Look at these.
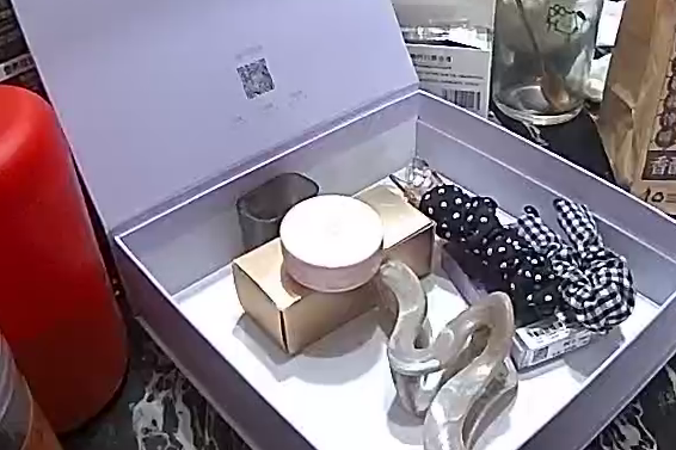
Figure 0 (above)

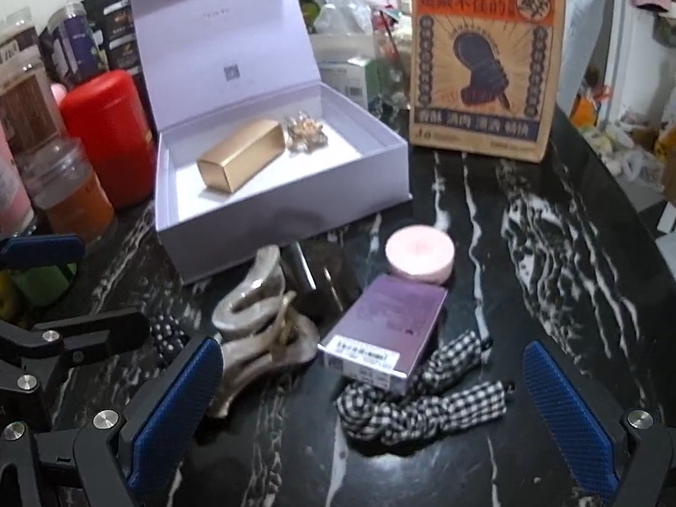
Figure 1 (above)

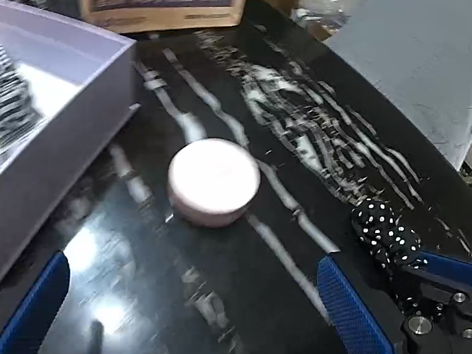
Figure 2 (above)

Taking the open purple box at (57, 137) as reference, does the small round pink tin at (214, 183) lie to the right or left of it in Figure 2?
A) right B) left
A)
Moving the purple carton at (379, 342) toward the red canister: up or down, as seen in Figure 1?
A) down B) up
B)
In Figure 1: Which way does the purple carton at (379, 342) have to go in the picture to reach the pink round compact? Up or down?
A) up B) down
A)
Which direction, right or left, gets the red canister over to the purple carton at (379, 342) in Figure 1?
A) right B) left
A)
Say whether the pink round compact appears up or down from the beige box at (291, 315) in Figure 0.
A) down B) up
B)
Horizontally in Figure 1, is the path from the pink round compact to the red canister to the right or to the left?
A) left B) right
A)
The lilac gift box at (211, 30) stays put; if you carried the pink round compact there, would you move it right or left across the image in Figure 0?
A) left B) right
A)
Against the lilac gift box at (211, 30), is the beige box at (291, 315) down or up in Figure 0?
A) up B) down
B)
